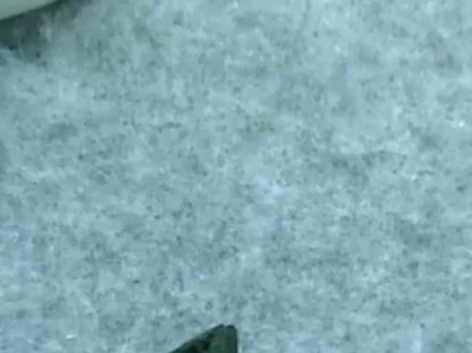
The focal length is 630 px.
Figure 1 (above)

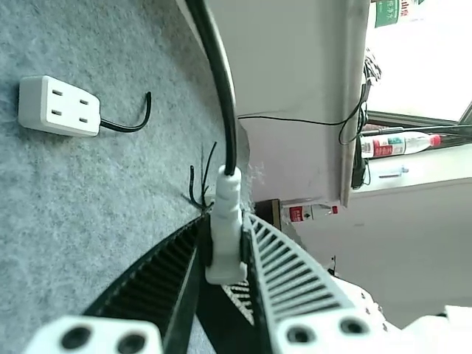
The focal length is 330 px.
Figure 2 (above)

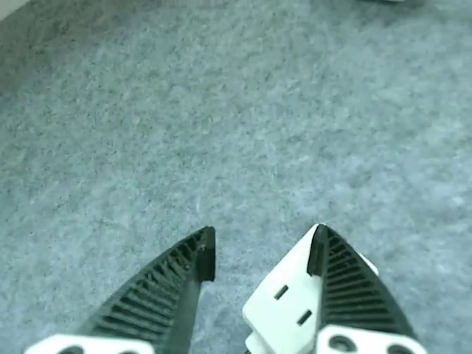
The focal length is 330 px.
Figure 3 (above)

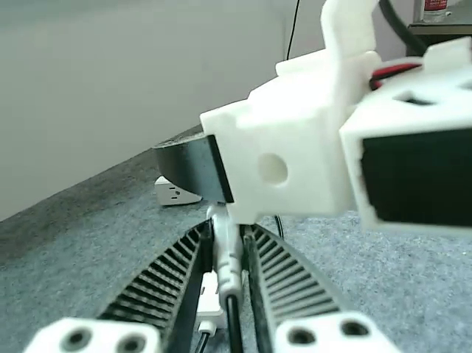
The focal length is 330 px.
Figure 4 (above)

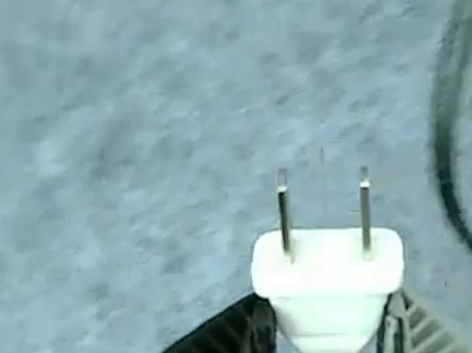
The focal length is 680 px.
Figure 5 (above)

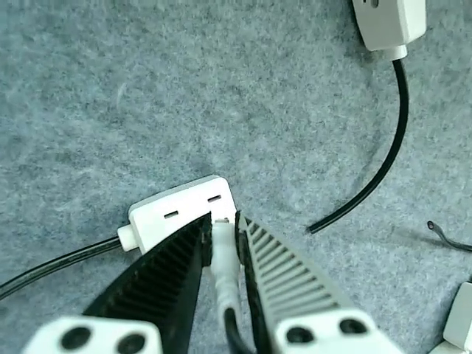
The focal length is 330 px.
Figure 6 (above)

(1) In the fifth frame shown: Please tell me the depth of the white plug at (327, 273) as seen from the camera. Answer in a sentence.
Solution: That's 12.3 centimetres.
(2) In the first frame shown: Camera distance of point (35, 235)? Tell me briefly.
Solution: About 13.8 centimetres from the camera.
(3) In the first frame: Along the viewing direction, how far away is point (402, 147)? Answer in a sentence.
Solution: I'd say 13.2 centimetres.
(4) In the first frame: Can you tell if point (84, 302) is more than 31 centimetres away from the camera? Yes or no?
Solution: No.
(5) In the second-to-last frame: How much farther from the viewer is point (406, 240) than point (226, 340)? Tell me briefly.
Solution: Approximately 7.1 centimetres.
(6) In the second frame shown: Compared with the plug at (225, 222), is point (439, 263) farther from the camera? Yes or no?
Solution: Yes.
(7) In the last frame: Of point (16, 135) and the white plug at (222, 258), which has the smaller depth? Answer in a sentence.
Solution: The white plug at (222, 258) is nearer.
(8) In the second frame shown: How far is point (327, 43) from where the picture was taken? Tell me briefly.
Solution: Maybe 61.0 centimetres.
